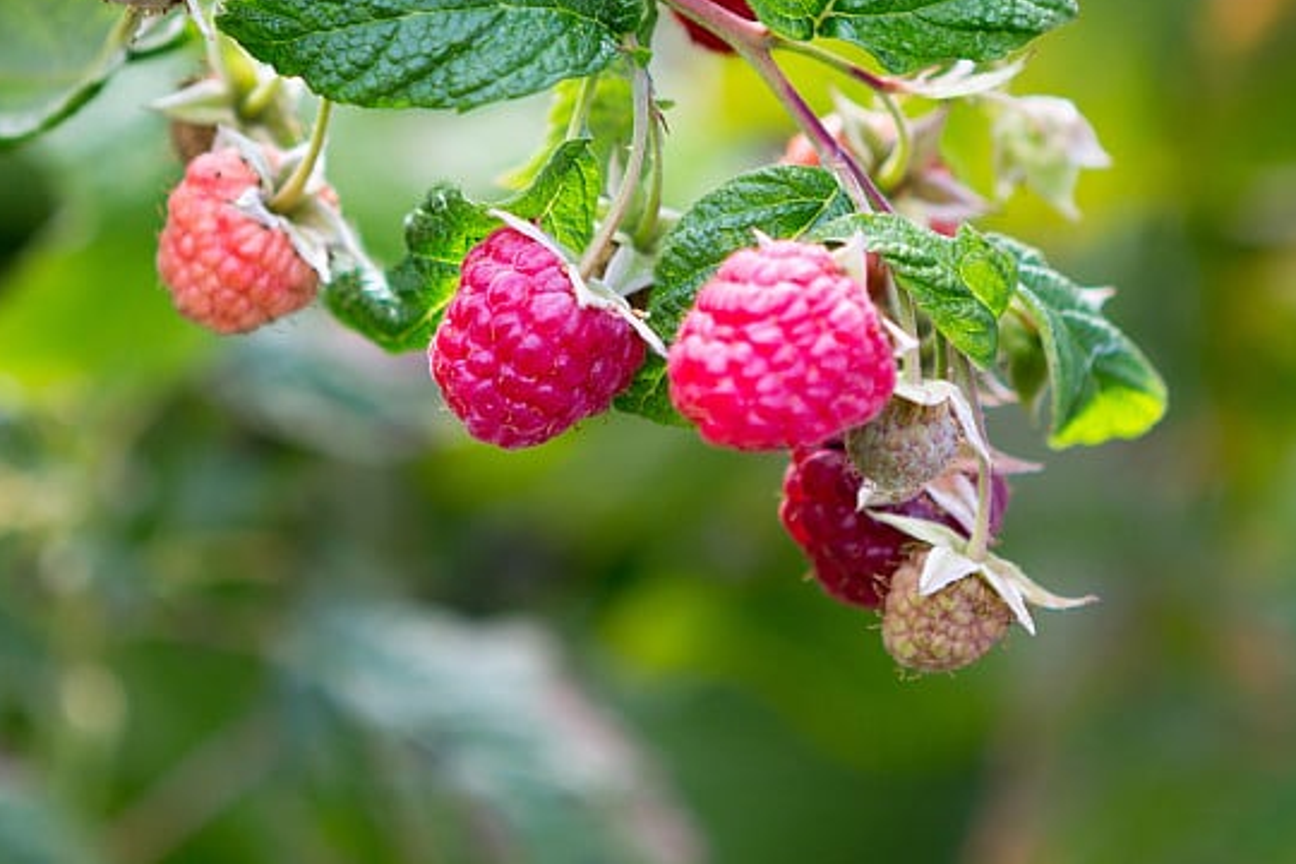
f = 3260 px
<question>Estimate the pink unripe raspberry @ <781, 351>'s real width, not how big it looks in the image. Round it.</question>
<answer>0.02 meters</answer>
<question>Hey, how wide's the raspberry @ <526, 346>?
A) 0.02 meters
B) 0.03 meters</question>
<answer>A</answer>
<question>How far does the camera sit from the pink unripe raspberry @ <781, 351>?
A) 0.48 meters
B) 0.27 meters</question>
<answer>B</answer>
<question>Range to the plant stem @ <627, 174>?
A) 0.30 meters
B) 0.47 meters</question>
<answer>A</answer>
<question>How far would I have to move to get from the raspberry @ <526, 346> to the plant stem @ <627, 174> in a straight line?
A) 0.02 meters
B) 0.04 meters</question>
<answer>A</answer>
